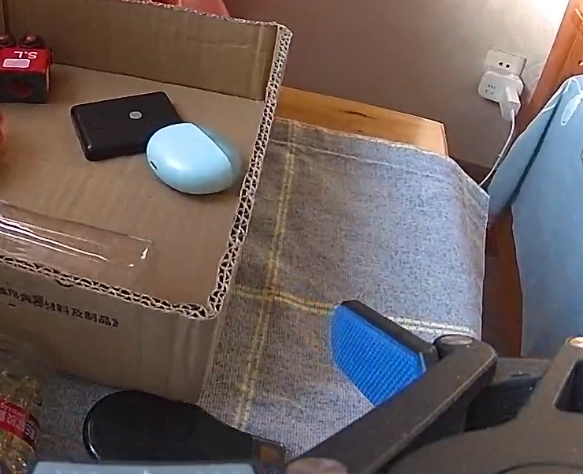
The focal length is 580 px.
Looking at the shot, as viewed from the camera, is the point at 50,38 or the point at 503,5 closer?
the point at 50,38

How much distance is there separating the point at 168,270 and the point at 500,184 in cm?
87.0

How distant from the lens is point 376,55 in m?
1.116

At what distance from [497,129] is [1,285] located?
46.29 inches

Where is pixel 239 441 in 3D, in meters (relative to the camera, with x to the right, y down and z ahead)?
(-0.019, 0.089, 0.244)

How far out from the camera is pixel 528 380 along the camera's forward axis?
3.57 inches

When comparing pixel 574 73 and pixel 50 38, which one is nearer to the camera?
pixel 50 38

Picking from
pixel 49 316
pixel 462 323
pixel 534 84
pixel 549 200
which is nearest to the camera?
pixel 49 316

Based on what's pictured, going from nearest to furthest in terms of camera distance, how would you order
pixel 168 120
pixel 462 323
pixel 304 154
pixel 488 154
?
pixel 462 323, pixel 168 120, pixel 304 154, pixel 488 154

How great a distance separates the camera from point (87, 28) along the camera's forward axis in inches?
15.17

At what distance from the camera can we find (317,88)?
117.6 cm

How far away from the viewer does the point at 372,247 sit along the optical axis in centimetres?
35.8

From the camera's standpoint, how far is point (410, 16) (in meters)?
1.057

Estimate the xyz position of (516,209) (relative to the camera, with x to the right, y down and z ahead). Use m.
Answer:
(0.409, -0.038, 1.003)

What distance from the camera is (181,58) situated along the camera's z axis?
15.73 inches

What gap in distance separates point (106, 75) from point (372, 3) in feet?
2.521

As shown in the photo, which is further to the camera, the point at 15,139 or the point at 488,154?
the point at 488,154

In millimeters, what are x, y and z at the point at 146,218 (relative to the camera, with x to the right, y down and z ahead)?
(-80, -10, 316)

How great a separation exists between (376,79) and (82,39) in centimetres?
84.7

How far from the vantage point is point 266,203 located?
0.365m

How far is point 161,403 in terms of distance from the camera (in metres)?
0.249

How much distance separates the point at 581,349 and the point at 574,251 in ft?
2.522

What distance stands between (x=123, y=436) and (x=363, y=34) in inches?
39.23
